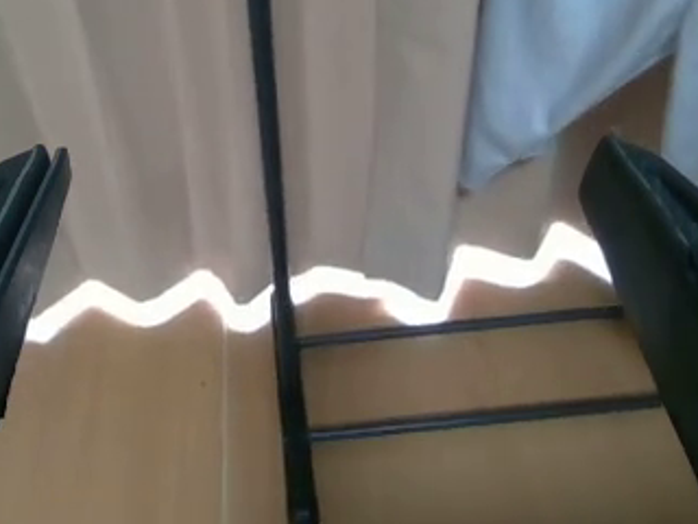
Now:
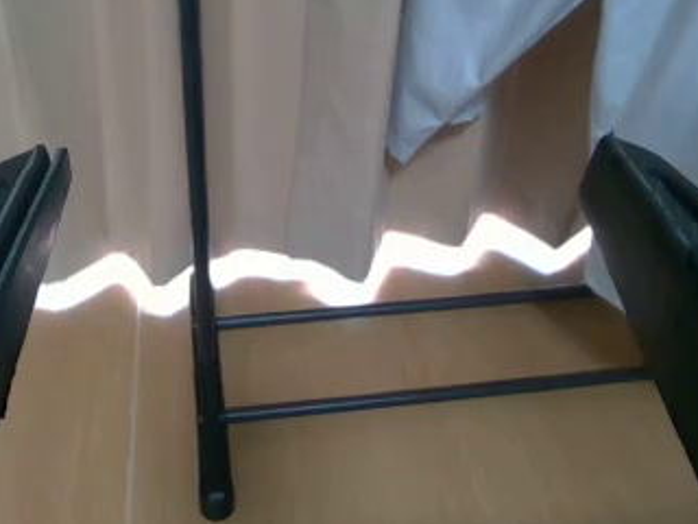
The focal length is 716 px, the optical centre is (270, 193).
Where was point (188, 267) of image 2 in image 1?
[269, 286]
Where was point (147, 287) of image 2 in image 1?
[231, 304]
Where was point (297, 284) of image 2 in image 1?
[374, 302]
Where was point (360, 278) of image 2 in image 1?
[435, 297]
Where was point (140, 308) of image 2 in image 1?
[226, 325]
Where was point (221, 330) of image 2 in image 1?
[302, 348]
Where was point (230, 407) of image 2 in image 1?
[313, 426]
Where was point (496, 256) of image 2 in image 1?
[566, 275]
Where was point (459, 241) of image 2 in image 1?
[531, 255]
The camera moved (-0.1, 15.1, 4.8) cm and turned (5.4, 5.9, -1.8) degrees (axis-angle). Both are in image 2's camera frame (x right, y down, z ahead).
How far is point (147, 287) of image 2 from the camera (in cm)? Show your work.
Match in image 1: (231, 304)
Lens distortion: small
Without the rotation = (231, 304) rotated by (-5.4, -5.9, 1.8) degrees = (150, 374)
Disparity in y = 374 - 287 = 87 px
Pixels from centre = 374 - 193 = 181 px
Depth = (focal length × move down - pixels from centre × move ahead) / disparity = (716 × 15.1 - 181 × 4.8) / 87 = (10811.6 - 868.8) / 87 = 9942.8 / 87 = 114.3 cm
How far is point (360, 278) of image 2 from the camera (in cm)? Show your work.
Match in image 1: (435, 297)
Lens distortion: small
Without the rotation = (435, 297) rotated by (-5.4, -5.9, 1.8) degrees = (357, 369)
Disparity in y = 369 - 278 = 91 px
Pixels from centre = 369 - 193 = 176 px
Depth = (focal length × move down - pixels from centre × move ahead) / disparity = (716 × 15.1 - 176 × 4.8) / 91 = (10811.6 - 844.8) / 91 = 9966.8 / 91 = 109.5 cm
